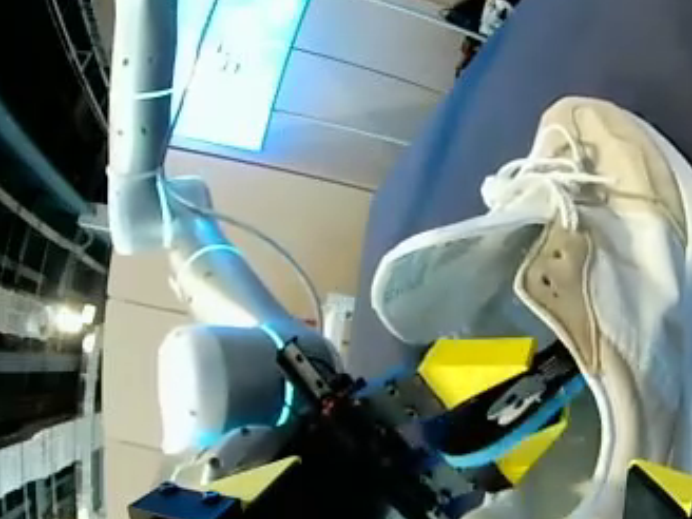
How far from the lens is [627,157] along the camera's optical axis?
18.9cm

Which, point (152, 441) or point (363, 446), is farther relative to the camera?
point (152, 441)

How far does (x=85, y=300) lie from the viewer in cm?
473.2

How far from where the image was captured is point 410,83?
2.618m

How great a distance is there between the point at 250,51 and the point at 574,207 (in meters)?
2.026

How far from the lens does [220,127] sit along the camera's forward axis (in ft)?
6.507

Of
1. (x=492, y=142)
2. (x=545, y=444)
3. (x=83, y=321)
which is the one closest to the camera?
(x=545, y=444)

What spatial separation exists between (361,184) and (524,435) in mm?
2303

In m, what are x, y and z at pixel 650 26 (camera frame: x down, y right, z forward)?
(-0.185, 0.210, 0.243)

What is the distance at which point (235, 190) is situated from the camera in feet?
7.464

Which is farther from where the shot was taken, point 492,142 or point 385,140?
point 385,140

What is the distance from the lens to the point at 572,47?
349mm

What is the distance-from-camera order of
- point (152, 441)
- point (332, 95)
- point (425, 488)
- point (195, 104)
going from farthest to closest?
point (332, 95), point (152, 441), point (195, 104), point (425, 488)

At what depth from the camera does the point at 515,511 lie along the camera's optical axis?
14.7 cm

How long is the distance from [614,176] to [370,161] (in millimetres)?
2289

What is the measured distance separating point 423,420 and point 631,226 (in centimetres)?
12.7

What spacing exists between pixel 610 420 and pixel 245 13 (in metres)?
2.135

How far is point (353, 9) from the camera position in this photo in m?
2.598

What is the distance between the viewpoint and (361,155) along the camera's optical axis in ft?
7.931

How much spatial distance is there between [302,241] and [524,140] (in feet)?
6.405

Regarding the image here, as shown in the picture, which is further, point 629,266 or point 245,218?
point 245,218

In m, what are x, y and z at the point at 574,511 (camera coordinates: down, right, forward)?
(0.089, 0.075, 0.122)

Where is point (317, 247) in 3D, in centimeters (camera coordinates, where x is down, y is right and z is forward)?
(-6.1, -15.0, 233.2)
